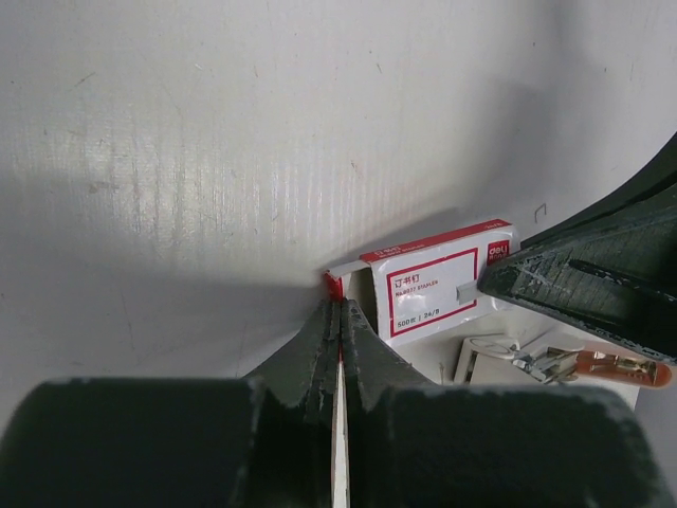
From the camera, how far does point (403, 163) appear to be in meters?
0.16

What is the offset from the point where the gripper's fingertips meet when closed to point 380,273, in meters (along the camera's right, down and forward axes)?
(0.015, -0.012, 0.002)

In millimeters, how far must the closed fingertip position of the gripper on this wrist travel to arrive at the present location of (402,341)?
34

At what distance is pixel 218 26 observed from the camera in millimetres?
107

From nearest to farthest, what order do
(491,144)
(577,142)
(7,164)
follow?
1. (7,164)
2. (491,144)
3. (577,142)

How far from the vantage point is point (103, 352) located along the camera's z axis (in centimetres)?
10.6

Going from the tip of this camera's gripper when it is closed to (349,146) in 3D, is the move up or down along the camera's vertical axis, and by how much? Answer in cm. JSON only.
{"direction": "up", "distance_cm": 5.7}

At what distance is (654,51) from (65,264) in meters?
0.41

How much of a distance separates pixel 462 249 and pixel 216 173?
100mm

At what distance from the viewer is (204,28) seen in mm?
105

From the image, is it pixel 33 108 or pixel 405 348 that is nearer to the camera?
pixel 33 108

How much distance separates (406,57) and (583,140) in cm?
17.7

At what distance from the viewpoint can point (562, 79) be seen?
0.764 feet

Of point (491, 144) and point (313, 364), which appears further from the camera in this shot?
point (491, 144)

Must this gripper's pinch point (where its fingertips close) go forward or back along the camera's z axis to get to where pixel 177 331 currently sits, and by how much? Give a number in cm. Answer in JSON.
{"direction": "back", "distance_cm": 3.1}

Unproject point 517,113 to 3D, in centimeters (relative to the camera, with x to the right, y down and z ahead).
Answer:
(9.1, -7.4, 21.0)

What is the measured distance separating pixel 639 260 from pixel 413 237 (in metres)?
0.09

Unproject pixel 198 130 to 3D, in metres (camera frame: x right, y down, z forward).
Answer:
(-0.037, -0.034, 0.110)

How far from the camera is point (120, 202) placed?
0.10m

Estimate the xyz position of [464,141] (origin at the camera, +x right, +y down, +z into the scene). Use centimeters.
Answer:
(5.7, -5.3, 18.6)

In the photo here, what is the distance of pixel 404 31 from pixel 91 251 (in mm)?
126

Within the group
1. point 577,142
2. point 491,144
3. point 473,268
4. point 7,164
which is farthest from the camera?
point 577,142

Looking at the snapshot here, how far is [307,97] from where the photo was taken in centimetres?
12.9

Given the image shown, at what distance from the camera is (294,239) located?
13.7cm

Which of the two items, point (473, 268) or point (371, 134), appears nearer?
point (371, 134)

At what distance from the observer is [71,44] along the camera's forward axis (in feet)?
0.29

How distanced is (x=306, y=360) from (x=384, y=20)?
11.9cm
